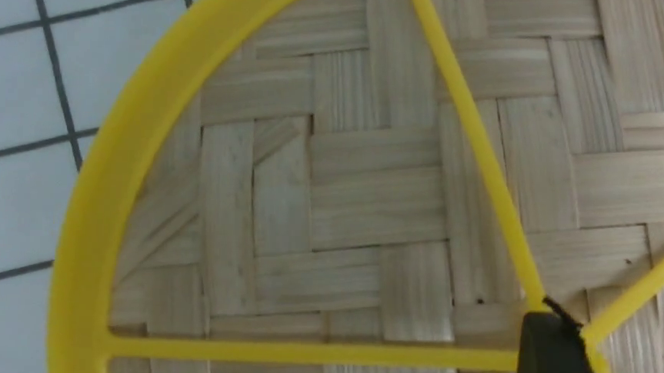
The z-distance from the camera to the lid at column 358, row 195 is 15.3 centimeters.
The picture puts point column 293, row 269 at a depth of 15.2 centimeters.
The z-distance from the camera to point column 505, row 312 is 14.7 centimeters.
Point column 511, row 98 has a depth from the camera of 15.5 centimeters.
From the viewpoint of this photo, point column 465, row 101 is 15.3 centimeters away.
A straight line from the lid at column 358, row 195 to point column 465, row 101 would be 3.2 centimeters long.
